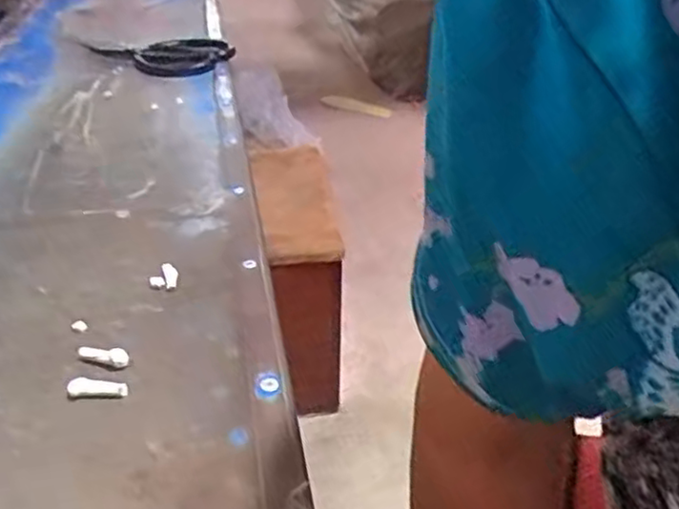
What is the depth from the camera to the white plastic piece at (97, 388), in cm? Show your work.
Edges: (66, 388), (128, 388)
Real size across the view ~ 2.7 cm
Size in pixels = 128 - 66 = 62 px
Focal length ~ 680 px
Distance = focal length * real size / size in pixels = 680 * 2.7 / 62 = 29.6 cm
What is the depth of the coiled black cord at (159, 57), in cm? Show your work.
Edges: (92, 52), (233, 46)
Real size across the view ~ 15.8 cm
Size in pixels = sqrt((233 - 92)**2 + (52 - 46)**2) = 141 px
Distance = focal length * real size / size in pixels = 680 * 15.8 / 141 = 76.2 cm
